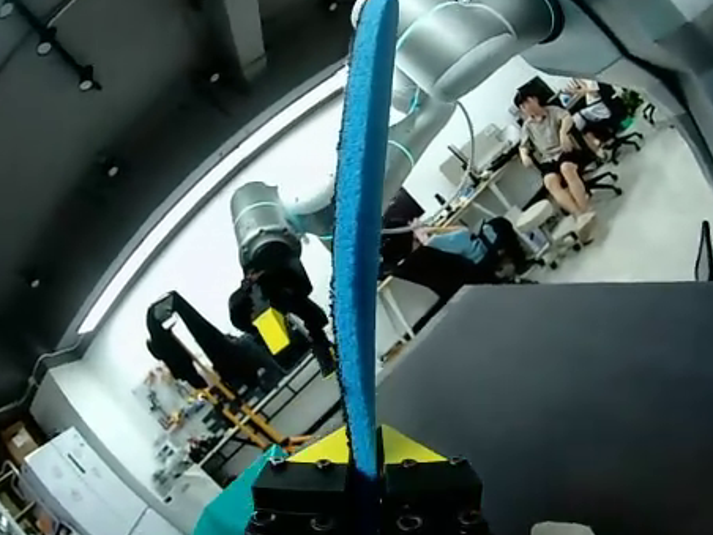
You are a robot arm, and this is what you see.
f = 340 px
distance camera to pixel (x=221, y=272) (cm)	304
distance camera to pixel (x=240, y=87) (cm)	285
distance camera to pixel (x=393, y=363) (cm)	96
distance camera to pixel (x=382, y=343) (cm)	312
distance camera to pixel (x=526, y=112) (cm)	255
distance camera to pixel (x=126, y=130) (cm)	229
